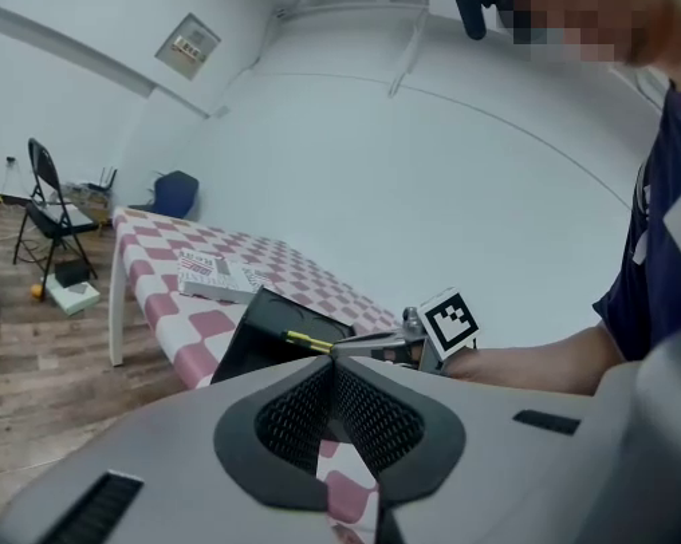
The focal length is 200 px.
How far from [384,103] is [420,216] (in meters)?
0.834

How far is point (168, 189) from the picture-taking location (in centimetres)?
139.0

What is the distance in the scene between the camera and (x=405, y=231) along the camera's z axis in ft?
3.582

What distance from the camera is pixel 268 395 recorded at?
0.064 metres

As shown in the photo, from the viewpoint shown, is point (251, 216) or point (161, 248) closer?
point (161, 248)

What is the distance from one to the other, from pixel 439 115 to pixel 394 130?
0.303 meters

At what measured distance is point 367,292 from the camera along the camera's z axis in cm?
117.4

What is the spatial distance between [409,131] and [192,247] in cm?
130.2

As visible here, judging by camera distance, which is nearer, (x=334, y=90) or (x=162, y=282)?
(x=162, y=282)

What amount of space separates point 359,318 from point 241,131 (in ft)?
6.278

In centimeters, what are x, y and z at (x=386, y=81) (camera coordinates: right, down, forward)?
(34.8, -135.0, 106.8)

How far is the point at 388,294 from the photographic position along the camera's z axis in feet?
3.734

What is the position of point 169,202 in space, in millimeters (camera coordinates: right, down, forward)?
(-1541, -598, 1412)

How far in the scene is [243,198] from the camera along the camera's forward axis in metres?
1.478

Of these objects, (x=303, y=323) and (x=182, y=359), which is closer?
(x=182, y=359)

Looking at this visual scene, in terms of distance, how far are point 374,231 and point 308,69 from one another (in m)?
1.624

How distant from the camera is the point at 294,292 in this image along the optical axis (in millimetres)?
695

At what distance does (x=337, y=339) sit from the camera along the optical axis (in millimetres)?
427

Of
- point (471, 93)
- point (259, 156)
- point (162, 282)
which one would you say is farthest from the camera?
point (259, 156)

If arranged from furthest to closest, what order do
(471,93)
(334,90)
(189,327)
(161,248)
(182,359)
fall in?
(334,90) → (471,93) → (161,248) → (189,327) → (182,359)

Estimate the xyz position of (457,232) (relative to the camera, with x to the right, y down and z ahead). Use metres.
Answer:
(0.638, -0.206, 1.002)

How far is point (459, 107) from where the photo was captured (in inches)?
36.95

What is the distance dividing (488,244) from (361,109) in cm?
119.2
